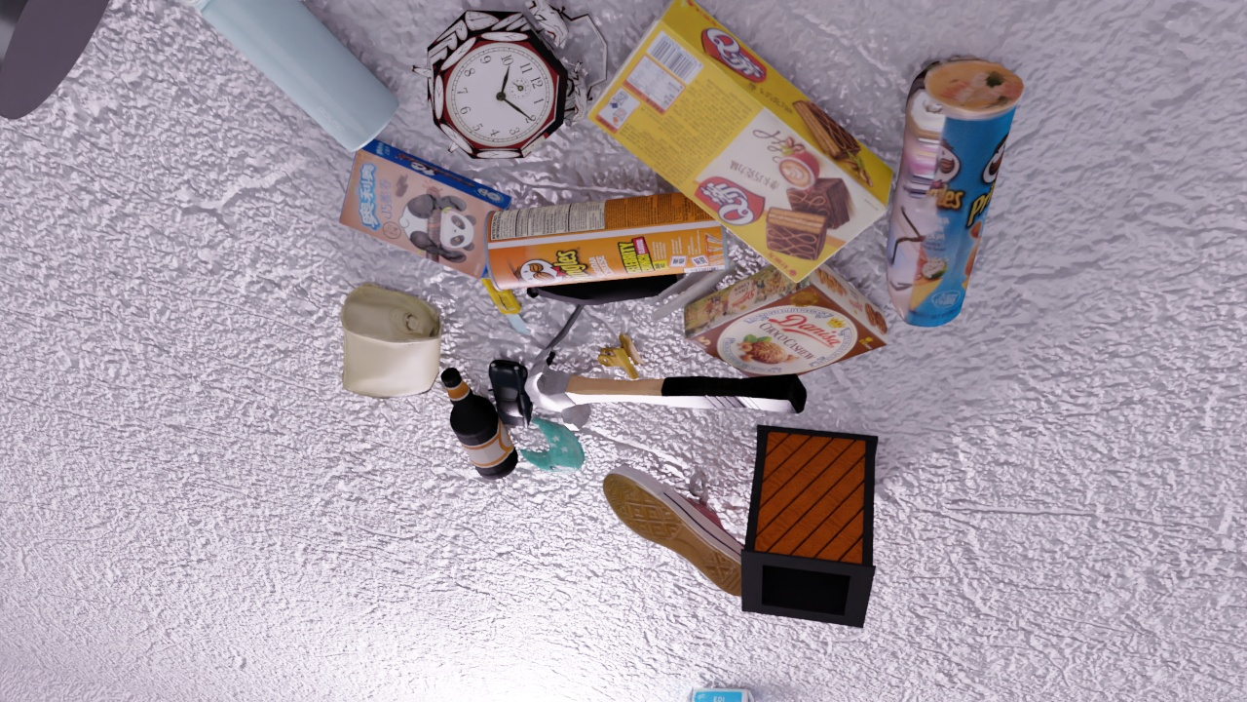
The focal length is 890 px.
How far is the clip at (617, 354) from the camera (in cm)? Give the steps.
Endpoints: (597, 357), (638, 376)
Actual size ≈ 5.1 cm
Apparent size = sqrt((638 - 597)^2 + (376 - 357)^2) = 45 px
Depth = focal length * actual size / apparent size = 890 * 5.1 / 45 = 100.9 cm
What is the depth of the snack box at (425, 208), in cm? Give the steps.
Endpoints: (347, 184), (485, 241)
Actual size ≈ 14.6 cm
Apparent size = sqrt((485 - 347)^2 + (241 - 184)^2) = 149 px
Depth = focal length * actual size / apparent size = 890 * 14.6 / 149 = 87.2 cm
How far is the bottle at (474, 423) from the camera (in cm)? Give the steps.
Endpoints: (446, 368), (506, 475)
Actual size ≈ 15.5 cm
Apparent size = sqrt((506 - 446)^2 + (475 - 368)^2) = 123 px
Depth = focal length * actual size / apparent size = 890 * 15.5 / 123 = 112.2 cm
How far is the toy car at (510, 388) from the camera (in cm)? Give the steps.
Endpoints: (505, 359), (515, 426)
Actual size ≈ 8.4 cm
Apparent size = sqrt((515 - 505)^2 + (426 - 359)^2) = 68 px
Depth = focal length * actual size / apparent size = 890 * 8.4 / 68 = 109.9 cm
